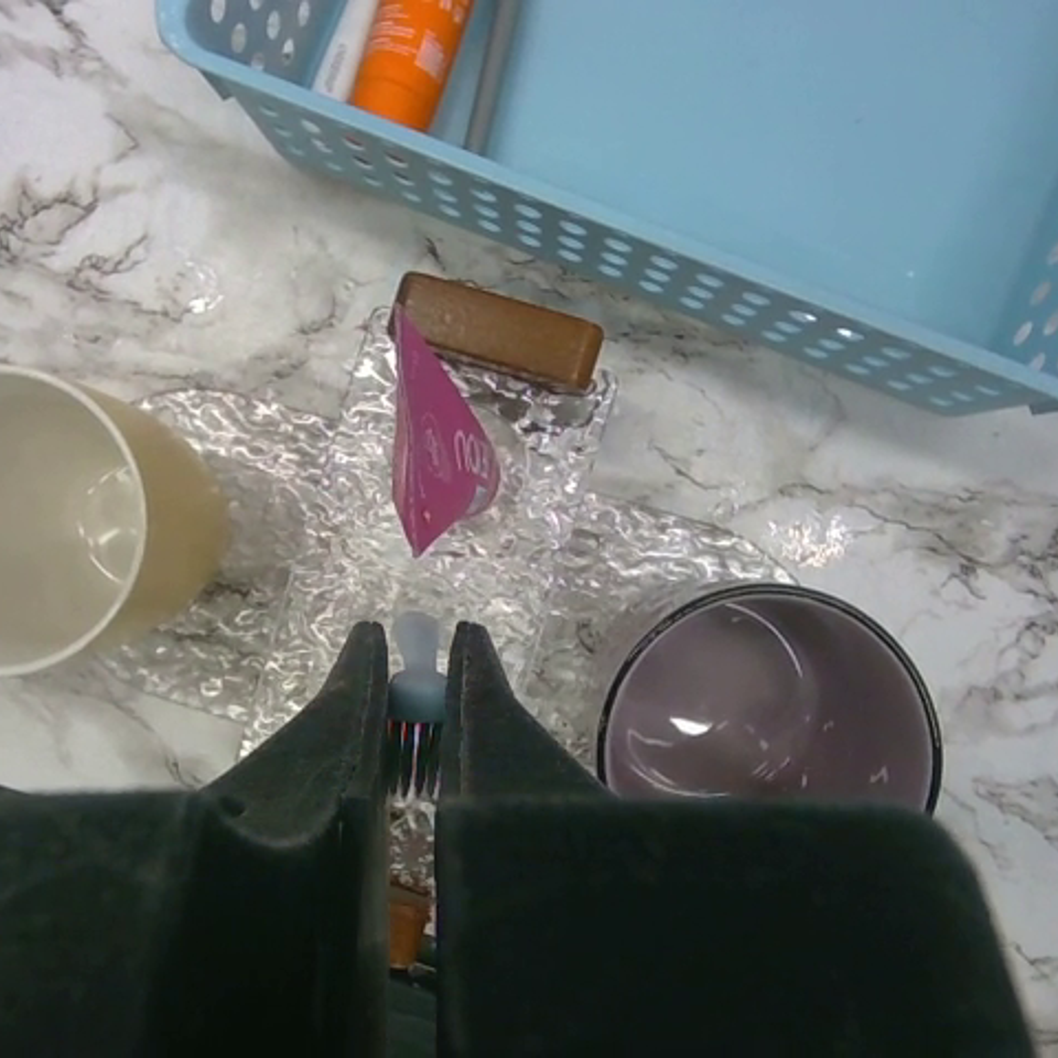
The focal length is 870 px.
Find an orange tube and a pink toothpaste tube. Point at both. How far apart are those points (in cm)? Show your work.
Orange tube: pixel (413, 45), depth ≈ 28.9 cm
Pink toothpaste tube: pixel (439, 452), depth ≈ 17.9 cm
Difference across the image ≈ 14.9 cm
Depth difference = 28.9 - 17.9 = 11.0 cm
Total distance = √(difference across the image² + depth difference²) = √(14.9² + 11.0²) = 18.5 cm
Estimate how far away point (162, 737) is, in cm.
32.5
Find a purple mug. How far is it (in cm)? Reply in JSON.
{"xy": [770, 706], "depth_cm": 30.6}
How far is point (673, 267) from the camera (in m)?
0.261
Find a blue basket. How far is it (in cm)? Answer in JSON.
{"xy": [814, 133], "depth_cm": 30.9}
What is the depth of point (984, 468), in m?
0.308
